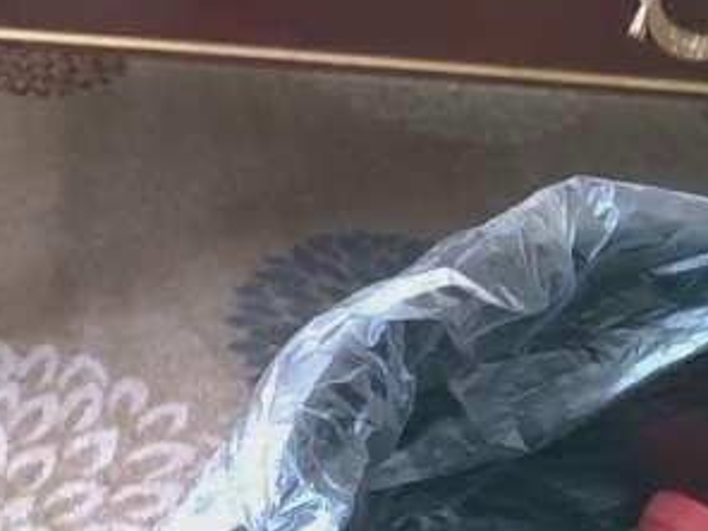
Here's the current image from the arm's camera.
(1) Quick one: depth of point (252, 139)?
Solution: roughly 1.24 meters
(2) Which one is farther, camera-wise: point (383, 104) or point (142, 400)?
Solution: point (383, 104)
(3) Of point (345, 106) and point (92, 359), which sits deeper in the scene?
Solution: point (345, 106)
